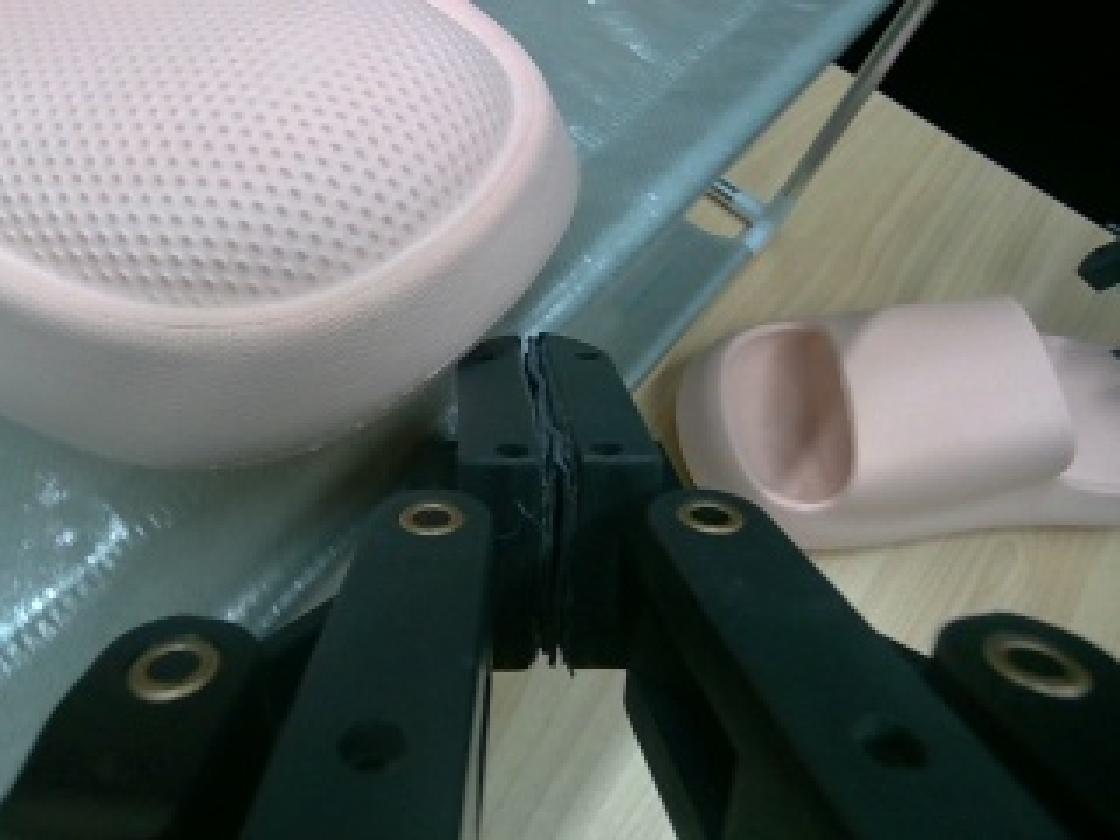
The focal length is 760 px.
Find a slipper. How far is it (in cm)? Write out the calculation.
Pixel: (915, 421)
Opposite edges: (936, 307), (955, 530)
Span in the image = √((955 − 936)² + (530 − 307)²) = 224 px
Physical span ≈ 9.3 cm
Depth = focal length × physical span ÷ span in the image = 760 × 9.3 ÷ 224 = 31.6 cm
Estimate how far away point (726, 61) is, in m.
0.167
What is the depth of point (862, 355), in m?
0.302
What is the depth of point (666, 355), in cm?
35.9
